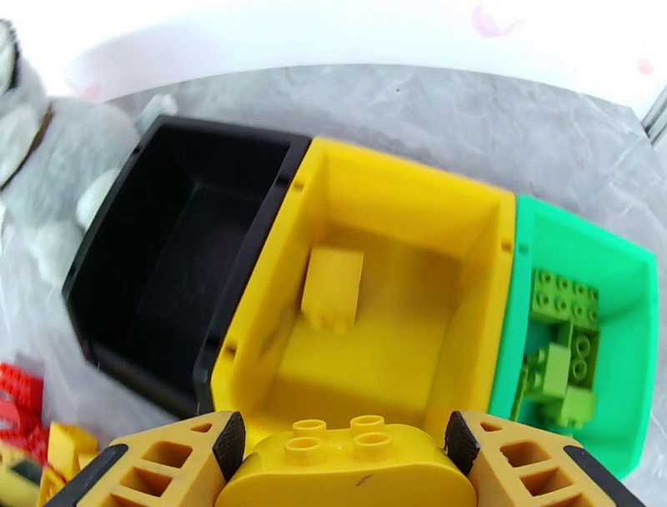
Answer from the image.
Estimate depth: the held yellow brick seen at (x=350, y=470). 5.4 cm or so.
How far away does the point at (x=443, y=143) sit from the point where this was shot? Estimated at 28.6 cm.
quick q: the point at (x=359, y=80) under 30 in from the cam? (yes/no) Yes
